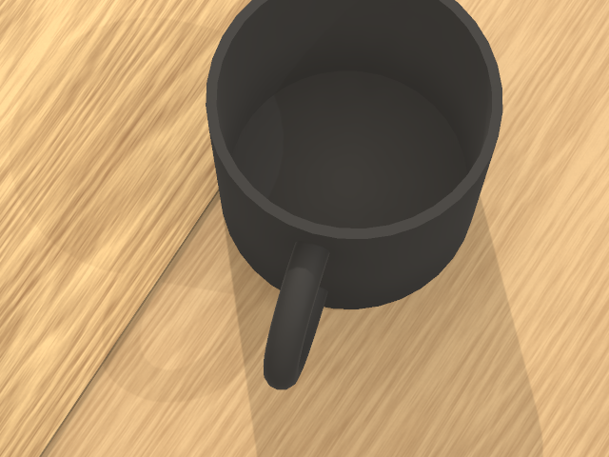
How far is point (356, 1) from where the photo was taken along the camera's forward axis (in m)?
0.477

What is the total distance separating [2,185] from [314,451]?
13.2 cm

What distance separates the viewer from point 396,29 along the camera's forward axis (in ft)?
1.605

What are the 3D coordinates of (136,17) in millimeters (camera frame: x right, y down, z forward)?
(-56, -70, 537)

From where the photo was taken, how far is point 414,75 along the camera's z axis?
51.4cm

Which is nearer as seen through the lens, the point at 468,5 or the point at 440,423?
the point at 440,423

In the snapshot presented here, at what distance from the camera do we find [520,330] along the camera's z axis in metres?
0.508

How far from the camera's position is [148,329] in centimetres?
50.8

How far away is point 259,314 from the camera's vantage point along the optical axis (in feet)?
1.671

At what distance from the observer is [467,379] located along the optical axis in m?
0.503

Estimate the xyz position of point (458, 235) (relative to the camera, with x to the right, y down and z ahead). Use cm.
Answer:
(4.6, 0.2, 48.5)

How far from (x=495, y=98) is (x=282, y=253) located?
7.6 centimetres

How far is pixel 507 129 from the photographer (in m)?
0.528

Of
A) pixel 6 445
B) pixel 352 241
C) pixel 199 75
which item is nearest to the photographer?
pixel 352 241

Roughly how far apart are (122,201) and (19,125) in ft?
0.142

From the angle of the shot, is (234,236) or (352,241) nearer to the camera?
(352,241)

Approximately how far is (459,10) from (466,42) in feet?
0.034

